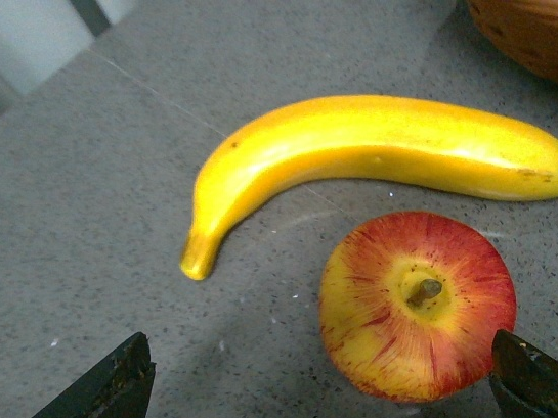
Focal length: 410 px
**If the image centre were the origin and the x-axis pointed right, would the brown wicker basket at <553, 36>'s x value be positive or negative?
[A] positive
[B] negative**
A

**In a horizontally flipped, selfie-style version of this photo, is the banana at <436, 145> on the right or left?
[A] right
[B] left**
B

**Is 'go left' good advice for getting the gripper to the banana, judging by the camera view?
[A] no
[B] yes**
A

